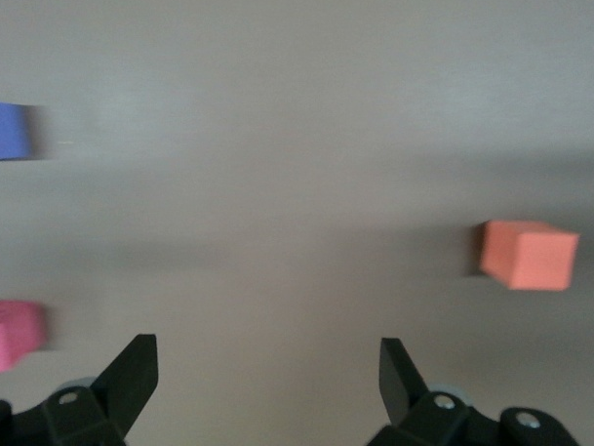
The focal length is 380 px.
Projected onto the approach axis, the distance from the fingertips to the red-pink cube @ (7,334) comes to 25.0 cm.
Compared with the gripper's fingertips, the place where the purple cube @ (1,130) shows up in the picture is higher.
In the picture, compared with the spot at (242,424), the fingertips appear higher.
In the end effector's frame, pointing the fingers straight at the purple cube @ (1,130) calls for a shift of 29.5 cm to the left and 13.1 cm up.
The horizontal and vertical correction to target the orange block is 25.4 cm to the right and 0.2 cm up.
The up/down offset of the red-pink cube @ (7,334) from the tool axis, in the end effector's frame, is 9.3 cm down.
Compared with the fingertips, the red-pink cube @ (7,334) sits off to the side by 31.2 cm to the left.
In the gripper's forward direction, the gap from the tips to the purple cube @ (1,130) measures 23.9 cm.
